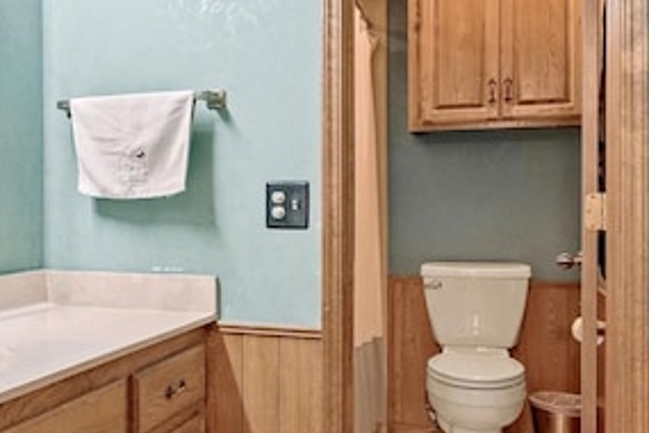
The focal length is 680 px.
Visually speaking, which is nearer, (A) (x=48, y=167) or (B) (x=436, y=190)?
(A) (x=48, y=167)

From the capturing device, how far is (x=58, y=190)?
1.97 metres

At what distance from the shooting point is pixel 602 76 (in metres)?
1.82

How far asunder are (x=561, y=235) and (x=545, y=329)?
0.41 m

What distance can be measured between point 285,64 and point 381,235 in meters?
1.53

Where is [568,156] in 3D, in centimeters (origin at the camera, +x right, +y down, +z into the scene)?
(102, -26, 312)

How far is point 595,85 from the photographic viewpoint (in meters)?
1.76

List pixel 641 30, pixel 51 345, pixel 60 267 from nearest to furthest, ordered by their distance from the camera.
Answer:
pixel 51 345 < pixel 641 30 < pixel 60 267

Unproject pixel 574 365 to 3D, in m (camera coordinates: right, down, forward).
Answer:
(1.06, 0.65, 3.14)

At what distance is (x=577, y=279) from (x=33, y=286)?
7.47 feet

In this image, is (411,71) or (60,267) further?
(411,71)

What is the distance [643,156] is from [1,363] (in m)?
1.46

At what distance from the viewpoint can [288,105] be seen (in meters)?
1.82

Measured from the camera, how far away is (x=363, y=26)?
9.95 ft

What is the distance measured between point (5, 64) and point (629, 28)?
1578mm

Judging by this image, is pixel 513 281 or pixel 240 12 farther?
pixel 513 281

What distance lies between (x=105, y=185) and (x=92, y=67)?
0.37 meters

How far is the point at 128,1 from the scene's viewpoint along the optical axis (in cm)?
191

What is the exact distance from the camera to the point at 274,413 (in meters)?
1.81

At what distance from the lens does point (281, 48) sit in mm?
1815

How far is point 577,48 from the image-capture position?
114 inches

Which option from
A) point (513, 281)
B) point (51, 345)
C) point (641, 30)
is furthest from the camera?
point (513, 281)

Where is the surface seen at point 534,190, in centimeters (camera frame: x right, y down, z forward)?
(89, -11, 316)
